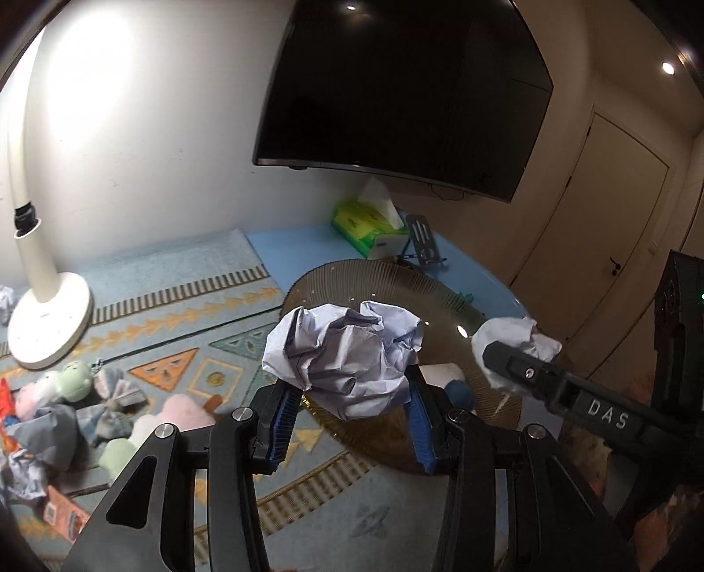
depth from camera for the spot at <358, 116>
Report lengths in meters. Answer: 0.293 m
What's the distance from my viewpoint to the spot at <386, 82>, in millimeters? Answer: 274 mm
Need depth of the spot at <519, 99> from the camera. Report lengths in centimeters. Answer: 45.8 cm
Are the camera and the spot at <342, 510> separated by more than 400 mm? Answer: No
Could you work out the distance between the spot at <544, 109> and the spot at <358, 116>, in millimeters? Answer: 805 mm
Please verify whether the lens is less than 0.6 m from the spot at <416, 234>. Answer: Yes
